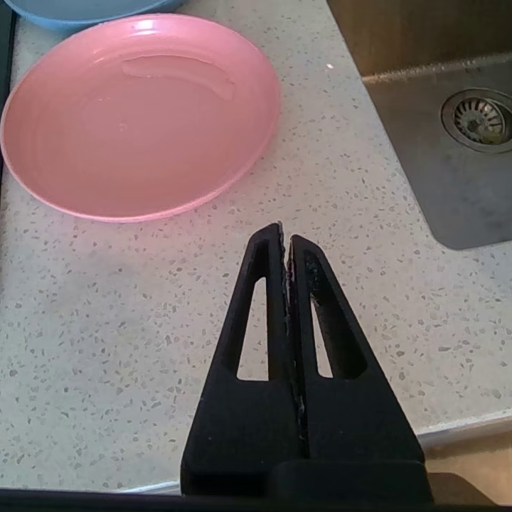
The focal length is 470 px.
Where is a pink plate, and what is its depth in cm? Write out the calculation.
Pixel: (139, 117)
Endpoints: (1, 146), (279, 90)
Span in pixels = √((279 - 1)² + (146 - 90)²) = 284 px
Actual span ≈ 20.2 cm
Depth = focal length · actual span / span in pixels = 470 · 20.2 / 284 = 33.4 cm
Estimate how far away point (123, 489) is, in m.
0.241
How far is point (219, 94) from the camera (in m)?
0.364
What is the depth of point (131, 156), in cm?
34.3
